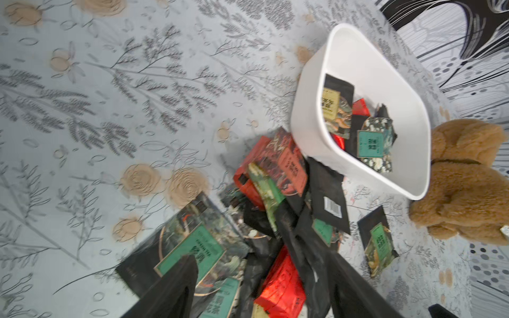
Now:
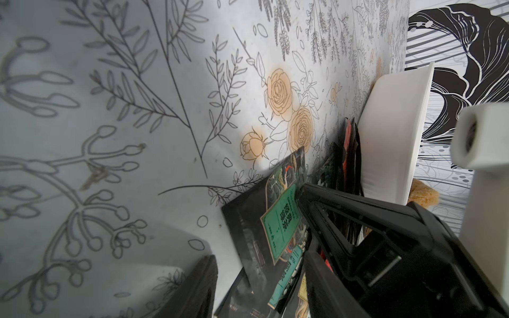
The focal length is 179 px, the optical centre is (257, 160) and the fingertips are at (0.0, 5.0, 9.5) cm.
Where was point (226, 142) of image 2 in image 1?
[98, 240]
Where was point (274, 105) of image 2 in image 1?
[138, 191]
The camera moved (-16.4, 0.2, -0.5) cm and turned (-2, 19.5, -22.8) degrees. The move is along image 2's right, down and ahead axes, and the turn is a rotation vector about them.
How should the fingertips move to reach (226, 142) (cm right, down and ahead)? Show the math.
Same point in image 1: (98, 240)
Lens distortion: small
Corrected for the turn = (98, 240) rotated by (2, -19.5, 22.8) degrees = (-99, 154)
Parallax in x = -99 - 226 = -325 px
Pixels from centre = -99 - 257 = -356 px
Depth = (focal length * move right - pixels from centre * move ahead) / parallax = (179 * (-16.4) - (-356) * (-0.5)) / (-325) = (-2935.6 - 178) / (-325) = -3113.6 / (-325) = 9.6 cm
Right of the camera = (x - centre x) * depth / focal length = (226 - 257) * 9.6 / 179 = -1.7 cm
Down from the camera = (y - centre y) * depth / focal length = (142 - 160) * 9.6 / 179 = -1.0 cm
Offset = (right, down, depth) - fingertips = (-1.7, -1.0, 9.6) - (0.0, 5.0, 9.5) = (-1.7, -6.0, 0.1) cm
Between the fingers? no
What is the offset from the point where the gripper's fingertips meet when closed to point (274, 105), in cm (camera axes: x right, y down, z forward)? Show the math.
Same point in image 1: (138, 191)
Lens distortion: small
Corrected for the turn = (138, 191) rotated by (2, -19.5, 22.8) degrees = (17, 113)
Parallax in x = 17 - 274 = -257 px
Pixels from centre = 17 - 257 = -240 px
Depth = (focal length * move right - pixels from centre * move ahead) / parallax = (179 * (-16.4) - (-240) * (-0.5)) / (-257) = (-2935.6 - 120) / (-257) = -3055.6 / (-257) = 11.9 cm
Right of the camera: about 1.1 cm
Down from the camera: about -3.4 cm
Offset = (right, down, depth) - fingertips = (1.1, -3.4, 11.9) - (0.0, 5.0, 9.5) = (1.1, -8.4, 2.4) cm
Between the fingers? no
